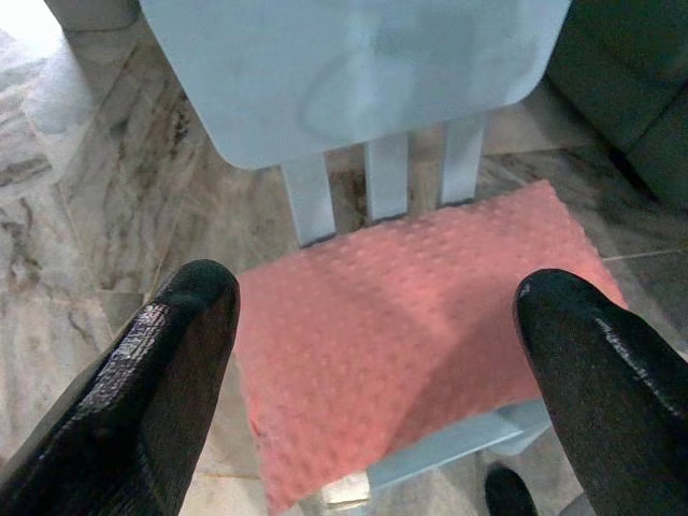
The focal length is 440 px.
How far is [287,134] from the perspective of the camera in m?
0.394

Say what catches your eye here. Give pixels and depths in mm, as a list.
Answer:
- pillow (418, 321): 422 mm

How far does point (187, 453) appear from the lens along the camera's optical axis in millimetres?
75

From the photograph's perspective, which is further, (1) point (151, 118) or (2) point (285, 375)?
(1) point (151, 118)

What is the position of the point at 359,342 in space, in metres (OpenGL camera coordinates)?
(0.011, -0.081, -0.420)

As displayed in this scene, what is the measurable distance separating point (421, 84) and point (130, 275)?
710mm

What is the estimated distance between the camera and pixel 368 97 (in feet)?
1.279

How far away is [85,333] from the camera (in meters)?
0.811

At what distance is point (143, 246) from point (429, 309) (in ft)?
2.251

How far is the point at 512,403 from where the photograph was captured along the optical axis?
43.9 centimetres

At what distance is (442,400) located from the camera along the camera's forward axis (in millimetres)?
406

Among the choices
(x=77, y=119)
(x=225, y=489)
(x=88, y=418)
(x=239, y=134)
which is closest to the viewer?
(x=88, y=418)

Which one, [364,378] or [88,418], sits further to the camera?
[364,378]

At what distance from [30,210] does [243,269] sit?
1.639ft

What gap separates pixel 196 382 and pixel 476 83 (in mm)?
418

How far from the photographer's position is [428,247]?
461mm

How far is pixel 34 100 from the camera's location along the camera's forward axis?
1.090 meters

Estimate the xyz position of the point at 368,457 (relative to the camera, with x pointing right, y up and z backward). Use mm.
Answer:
(19, -184, -402)
